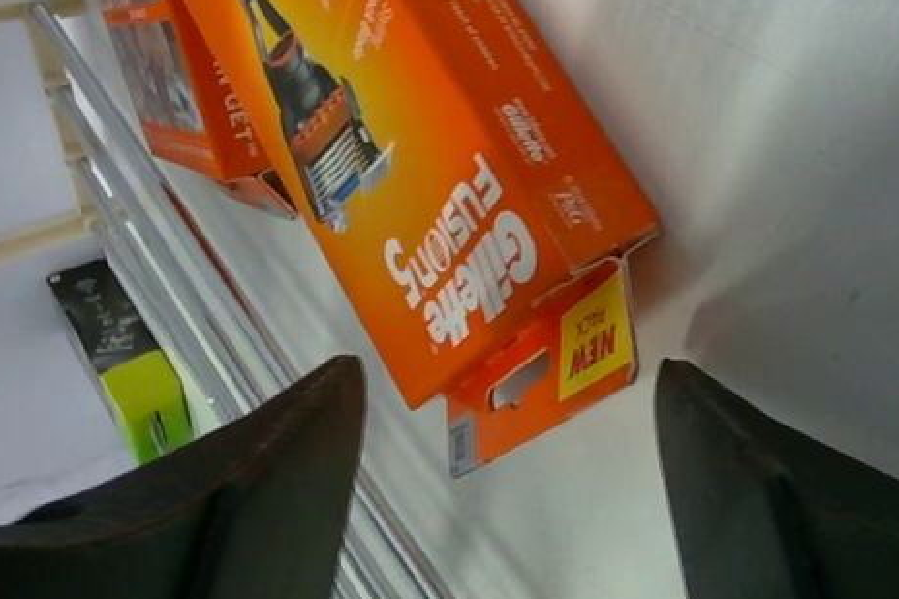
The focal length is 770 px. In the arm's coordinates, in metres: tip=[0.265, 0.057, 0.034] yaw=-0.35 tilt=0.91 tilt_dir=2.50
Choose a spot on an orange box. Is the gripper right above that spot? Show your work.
Orange box: pixel (462, 189)
Going straight down, the gripper lands at: (555, 332)
Gap right in the picture: about -0.022 m
Gap up in the picture: about 0.026 m
Picture right, in the arm's axes = (cos(yaw), sin(yaw)) = (cos(-0.35), sin(-0.35)) = (0.939, -0.343)
Picture up, in the arm's axes = (-sin(yaw), cos(yaw)) = (0.343, 0.939)
Move = gap right * picture right + gap up * picture up = -0.022 * (0.939, -0.343) + 0.026 * (0.343, 0.939) = (-0.012, 0.032) m
Goal = tip + move = (0.265, 0.057) + (-0.012, 0.032) = (0.253, 0.089) m
Length of the move = sqrt((-0.012)^2 + 0.032^2) = 0.034 m
Lined up (within 0.02 m)? 0.034 >= 0.02, so no
